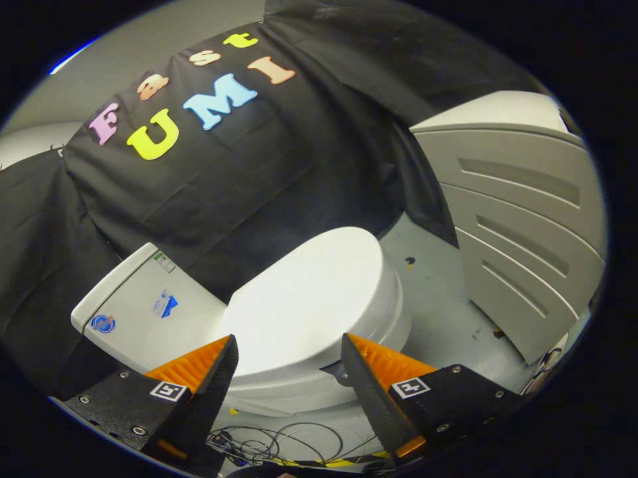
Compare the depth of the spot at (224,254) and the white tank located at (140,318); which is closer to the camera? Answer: the white tank located at (140,318)
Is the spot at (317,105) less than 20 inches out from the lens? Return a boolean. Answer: false
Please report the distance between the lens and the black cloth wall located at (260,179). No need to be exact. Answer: approx. 38 inches
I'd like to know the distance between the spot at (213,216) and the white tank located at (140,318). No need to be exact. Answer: approx. 30 inches
